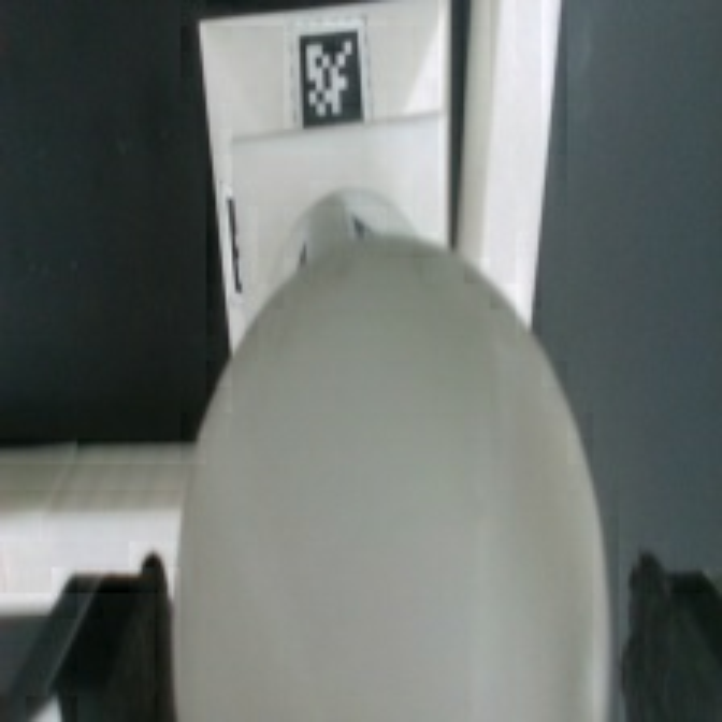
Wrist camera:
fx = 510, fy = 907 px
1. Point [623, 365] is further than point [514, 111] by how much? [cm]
It's 5.4 centimeters farther away.
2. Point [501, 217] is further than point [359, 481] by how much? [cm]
It's 10.1 centimeters farther away.
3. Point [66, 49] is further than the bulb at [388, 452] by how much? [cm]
It's 10.2 centimeters farther away.
